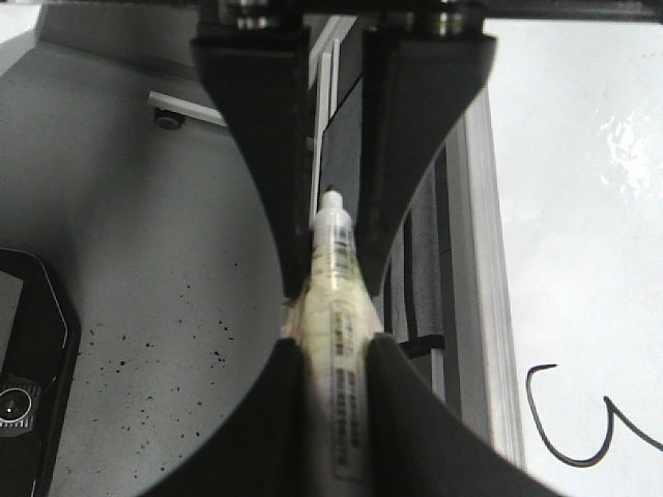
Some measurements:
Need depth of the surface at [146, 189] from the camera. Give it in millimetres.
1127 millimetres.
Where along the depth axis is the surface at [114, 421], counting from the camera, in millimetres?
942 millimetres.
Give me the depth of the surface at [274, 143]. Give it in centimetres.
10.9 centimetres.
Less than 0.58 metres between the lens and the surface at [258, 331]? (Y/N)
N.
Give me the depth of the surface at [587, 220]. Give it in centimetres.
32.3 centimetres.
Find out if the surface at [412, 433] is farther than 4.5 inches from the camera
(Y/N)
N.
